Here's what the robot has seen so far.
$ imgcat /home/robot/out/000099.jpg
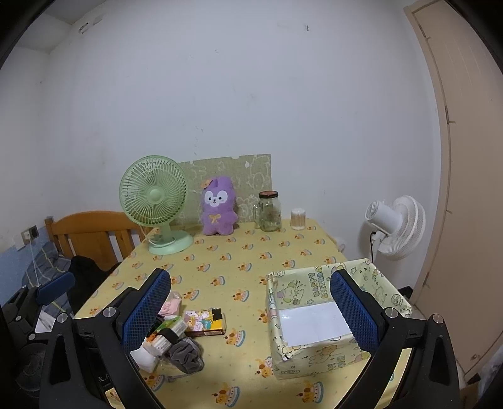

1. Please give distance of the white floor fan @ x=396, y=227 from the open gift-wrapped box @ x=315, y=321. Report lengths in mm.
599mm
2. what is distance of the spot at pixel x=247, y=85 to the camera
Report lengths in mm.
644mm
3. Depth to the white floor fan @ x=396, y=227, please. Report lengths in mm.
621mm
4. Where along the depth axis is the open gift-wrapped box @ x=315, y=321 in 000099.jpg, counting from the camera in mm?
292mm
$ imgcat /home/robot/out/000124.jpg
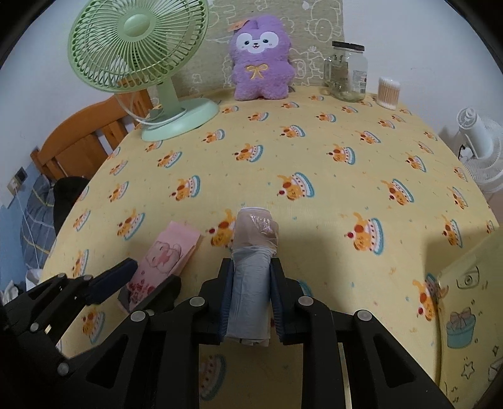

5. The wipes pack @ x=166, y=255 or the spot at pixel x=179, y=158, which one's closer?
the wipes pack @ x=166, y=255
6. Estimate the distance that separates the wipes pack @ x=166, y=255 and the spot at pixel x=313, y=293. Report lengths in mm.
115mm
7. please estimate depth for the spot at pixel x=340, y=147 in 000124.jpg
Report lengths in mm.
218mm
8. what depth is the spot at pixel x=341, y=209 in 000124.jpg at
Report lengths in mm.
159mm
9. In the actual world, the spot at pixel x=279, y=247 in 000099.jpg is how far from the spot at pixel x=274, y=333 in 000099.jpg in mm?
400mm
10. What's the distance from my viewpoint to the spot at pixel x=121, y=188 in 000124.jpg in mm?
230mm
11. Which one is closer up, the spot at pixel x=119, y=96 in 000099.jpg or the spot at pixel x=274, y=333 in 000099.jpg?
the spot at pixel x=274, y=333 in 000099.jpg
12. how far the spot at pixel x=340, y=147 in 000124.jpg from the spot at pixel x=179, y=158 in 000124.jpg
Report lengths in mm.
217mm
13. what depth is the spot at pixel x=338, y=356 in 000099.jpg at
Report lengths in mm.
179mm
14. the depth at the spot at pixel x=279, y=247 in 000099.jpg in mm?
588mm
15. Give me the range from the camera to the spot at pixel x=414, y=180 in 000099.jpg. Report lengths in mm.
754mm
